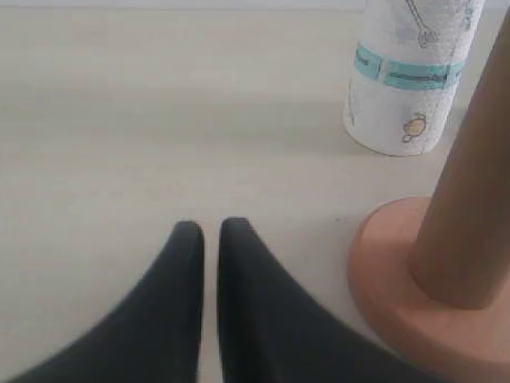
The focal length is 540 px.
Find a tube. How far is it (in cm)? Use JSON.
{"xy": [501, 130], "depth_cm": 24.7}
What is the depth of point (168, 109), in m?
0.484
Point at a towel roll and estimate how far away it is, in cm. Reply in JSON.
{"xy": [418, 42], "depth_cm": 38.8}
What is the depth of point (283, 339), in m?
0.070
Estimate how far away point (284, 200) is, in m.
0.392
